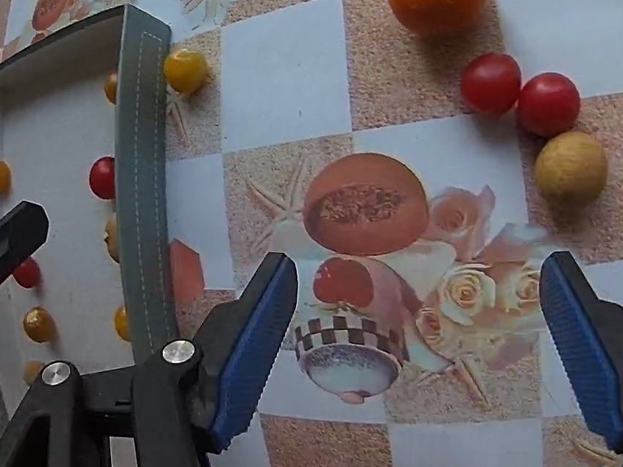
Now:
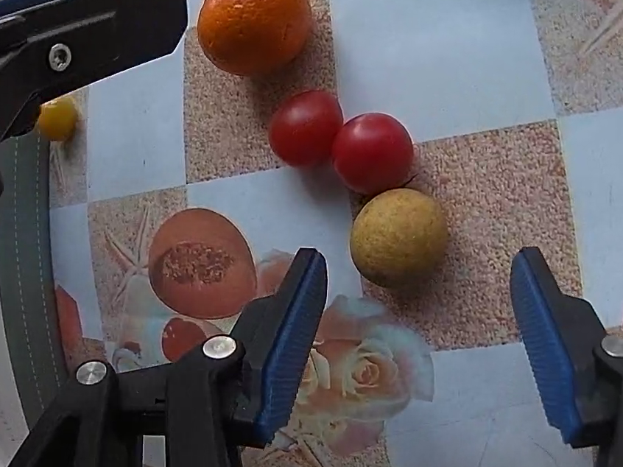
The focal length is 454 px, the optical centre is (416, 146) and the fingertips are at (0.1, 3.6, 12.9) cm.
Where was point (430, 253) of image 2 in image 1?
[602, 179]
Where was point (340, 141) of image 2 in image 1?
[526, 93]
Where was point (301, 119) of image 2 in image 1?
[489, 75]
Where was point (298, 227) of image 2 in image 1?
[470, 167]
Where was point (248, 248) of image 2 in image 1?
[421, 187]
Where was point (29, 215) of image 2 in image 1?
[148, 168]
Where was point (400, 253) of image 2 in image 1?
[586, 177]
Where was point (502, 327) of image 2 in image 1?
out of view
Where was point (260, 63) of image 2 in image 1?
[448, 27]
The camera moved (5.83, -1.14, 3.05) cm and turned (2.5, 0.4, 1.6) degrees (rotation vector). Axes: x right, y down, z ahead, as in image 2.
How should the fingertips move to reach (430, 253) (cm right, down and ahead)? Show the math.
Same point in image 1: (602, 179)
Lens distortion: too large to triangulate
Estimated depth ≈ 11.2 cm
Right of the camera = (x − centre x) × depth / focal length = (430 − 416) × 11.2 / 454 = 0.3 cm
Down from the camera = (y − centre y) × depth / focal length = (253 − 146) × 11.2 / 454 = 2.6 cm
From the fingertips = (right, down, depth) − fingertips = (0.3, 2.6, 11.2) − (0.1, 3.6, 12.9) = (0.2, -1.0, -1.7) cm
Between the fingers? maybe
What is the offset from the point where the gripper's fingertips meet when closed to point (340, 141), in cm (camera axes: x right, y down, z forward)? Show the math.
Same point in image 1: (526, 93)
Lens distortion: small
Without the rotation = (526, 93) rotated by (-2.5, -0.4, -1.6) degrees = (521, 110)
Shift in x = 521 − 340 = 181 px
Pixels from centre = 521 − 416 = 105 px
Depth = (focal length × move right − pixels from centre × move ahead) / shift = (454 × 5.83 − 105 × 3.05) / 181 = (2646.82 − 320.25) / 181 = 2326.57 / 181 = 12.9 cm
Right of the camera = (x − centre x) × depth / focal length = (340 − 416) × 12.9 / 454 = -2.2 cm
Down from the camera = (y − centre y) × depth / focal length = (141 − 146) × 12.9 / 454 = -0.1 cm
From the fingertips = (right, down, depth) − fingertips = (-2.2, -0.1, 12.9) − (0.1, 3.6, 12.9) = (-2.3, -3.7, 0.0) cm
Between the fingers? no
